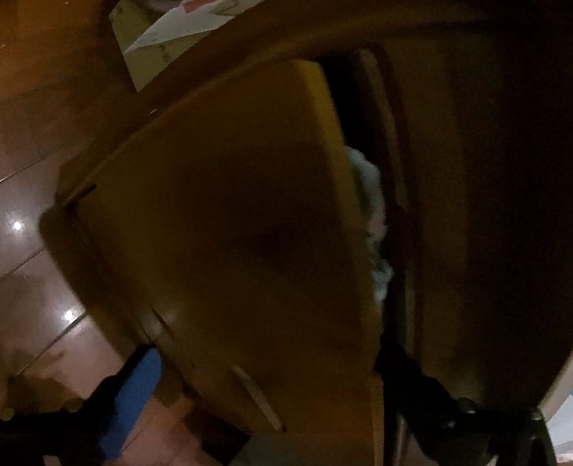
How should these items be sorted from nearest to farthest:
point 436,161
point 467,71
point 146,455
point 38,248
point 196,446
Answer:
point 467,71 → point 436,161 → point 38,248 → point 146,455 → point 196,446

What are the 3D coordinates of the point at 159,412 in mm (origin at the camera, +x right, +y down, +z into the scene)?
(-215, 302, 362)

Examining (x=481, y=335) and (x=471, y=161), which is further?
(x=481, y=335)

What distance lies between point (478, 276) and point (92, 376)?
440mm

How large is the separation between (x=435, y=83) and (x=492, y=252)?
0.220ft

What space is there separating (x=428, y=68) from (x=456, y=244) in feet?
0.228

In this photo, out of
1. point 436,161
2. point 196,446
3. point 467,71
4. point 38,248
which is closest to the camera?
point 467,71

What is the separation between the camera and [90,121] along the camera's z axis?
30.6cm

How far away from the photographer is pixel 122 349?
328 mm

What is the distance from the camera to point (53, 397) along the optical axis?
222 millimetres

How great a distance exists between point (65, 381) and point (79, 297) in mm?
125

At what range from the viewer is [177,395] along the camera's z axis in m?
0.400

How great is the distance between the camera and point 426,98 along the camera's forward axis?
8.1cm

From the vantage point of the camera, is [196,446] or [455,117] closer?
[455,117]

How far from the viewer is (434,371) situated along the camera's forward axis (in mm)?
137

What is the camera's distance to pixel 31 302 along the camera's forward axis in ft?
0.743

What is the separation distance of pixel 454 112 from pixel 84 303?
0.416 metres

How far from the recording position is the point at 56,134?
0.262m

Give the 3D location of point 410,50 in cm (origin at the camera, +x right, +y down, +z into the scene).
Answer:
(4.4, -6.5, 7.5)

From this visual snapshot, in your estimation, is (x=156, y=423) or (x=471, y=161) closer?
(x=471, y=161)

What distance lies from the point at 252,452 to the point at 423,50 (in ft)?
1.927

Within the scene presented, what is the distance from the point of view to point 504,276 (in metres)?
0.088

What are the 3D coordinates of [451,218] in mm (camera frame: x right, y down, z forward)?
(66, -7, 97)
